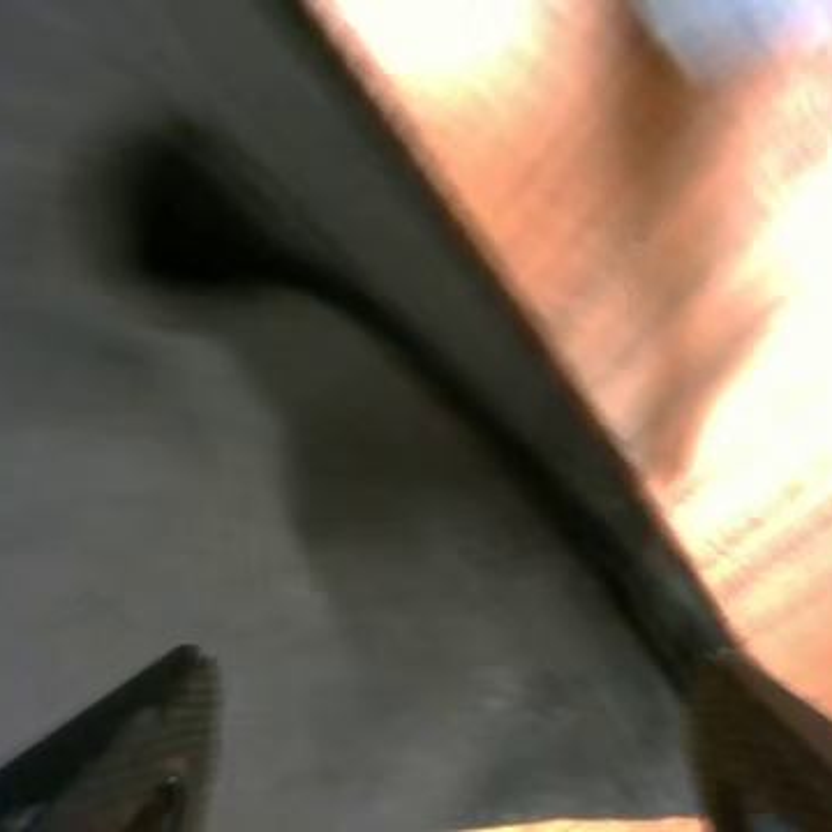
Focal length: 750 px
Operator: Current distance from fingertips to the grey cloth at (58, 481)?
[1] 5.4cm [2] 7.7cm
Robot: [2]
